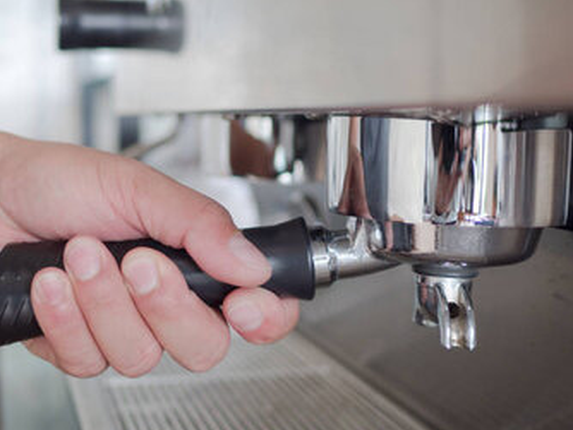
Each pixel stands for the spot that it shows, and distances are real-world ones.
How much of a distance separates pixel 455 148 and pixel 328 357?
50cm

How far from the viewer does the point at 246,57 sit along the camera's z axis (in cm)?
40

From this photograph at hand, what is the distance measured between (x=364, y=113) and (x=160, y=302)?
17 centimetres

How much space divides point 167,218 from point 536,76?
0.31 meters

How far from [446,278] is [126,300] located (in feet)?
0.57

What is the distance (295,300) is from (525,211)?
0.16m

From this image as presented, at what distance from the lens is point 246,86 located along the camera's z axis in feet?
1.33

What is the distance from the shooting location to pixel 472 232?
35 centimetres

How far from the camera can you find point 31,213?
1.93 feet

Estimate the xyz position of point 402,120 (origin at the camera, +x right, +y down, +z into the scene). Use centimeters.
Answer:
(4, -4, 34)

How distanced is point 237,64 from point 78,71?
4.95 ft

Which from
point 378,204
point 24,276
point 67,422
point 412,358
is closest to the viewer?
point 378,204

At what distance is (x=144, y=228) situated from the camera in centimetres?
54

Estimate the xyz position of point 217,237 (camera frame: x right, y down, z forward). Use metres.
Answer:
(-0.04, 0.01, 0.44)

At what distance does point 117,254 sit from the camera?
1.46 feet

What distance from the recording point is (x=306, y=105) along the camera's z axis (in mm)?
328

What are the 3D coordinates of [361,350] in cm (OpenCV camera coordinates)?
(6, 12, 75)

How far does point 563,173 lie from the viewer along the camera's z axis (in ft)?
1.15

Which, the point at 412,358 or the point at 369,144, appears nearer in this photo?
the point at 369,144

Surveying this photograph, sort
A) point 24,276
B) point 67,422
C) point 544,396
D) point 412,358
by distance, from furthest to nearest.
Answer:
point 67,422 > point 412,358 > point 544,396 > point 24,276

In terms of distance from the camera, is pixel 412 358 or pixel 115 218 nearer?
pixel 115 218

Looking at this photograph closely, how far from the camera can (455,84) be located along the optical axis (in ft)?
0.76

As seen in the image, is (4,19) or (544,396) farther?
(4,19)
